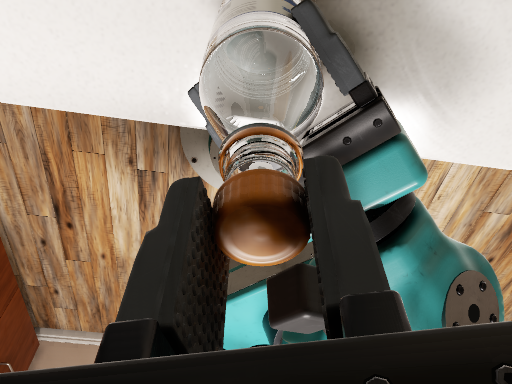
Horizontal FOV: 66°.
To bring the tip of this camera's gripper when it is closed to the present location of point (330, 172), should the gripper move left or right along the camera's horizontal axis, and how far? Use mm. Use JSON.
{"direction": "right", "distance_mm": 18}

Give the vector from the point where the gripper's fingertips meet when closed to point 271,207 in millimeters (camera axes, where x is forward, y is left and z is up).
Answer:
(-18, -2, 2)

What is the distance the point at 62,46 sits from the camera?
1.054ft

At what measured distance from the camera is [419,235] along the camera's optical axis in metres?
0.223

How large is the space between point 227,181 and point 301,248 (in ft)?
0.102

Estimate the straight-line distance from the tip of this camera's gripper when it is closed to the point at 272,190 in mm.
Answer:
20

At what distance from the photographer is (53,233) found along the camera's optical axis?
68.63 inches

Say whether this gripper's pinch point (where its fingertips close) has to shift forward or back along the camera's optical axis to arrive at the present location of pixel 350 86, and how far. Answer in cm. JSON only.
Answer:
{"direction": "forward", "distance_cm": 7.4}

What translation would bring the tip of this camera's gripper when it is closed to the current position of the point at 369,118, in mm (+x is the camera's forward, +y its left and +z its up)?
(72, -56, 44)

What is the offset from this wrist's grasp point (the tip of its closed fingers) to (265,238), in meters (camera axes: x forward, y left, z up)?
(-0.010, -0.001, -0.008)

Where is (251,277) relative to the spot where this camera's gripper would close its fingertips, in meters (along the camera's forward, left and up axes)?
(0.553, 0.010, -0.141)

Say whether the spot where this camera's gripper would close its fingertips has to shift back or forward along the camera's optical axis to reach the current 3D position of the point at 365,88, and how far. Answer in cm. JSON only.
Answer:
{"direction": "forward", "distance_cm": 7.2}

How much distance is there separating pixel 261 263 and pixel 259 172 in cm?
3.0

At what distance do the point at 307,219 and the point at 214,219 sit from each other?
1.09 inches

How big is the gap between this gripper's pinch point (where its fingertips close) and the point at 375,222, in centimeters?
10.7

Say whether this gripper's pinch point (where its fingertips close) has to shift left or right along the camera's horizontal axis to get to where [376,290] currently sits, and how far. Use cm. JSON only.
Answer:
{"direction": "right", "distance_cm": 2.1}

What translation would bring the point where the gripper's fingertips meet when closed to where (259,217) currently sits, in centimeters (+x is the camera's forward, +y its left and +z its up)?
(-1.5, 0.1, -0.1)

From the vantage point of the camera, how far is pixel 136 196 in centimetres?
160.6

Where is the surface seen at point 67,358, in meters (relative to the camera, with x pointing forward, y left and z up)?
(2.115, 1.008, -0.890)

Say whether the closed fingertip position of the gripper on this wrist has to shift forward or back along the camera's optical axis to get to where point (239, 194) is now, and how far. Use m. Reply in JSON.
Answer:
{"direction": "back", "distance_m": 0.018}
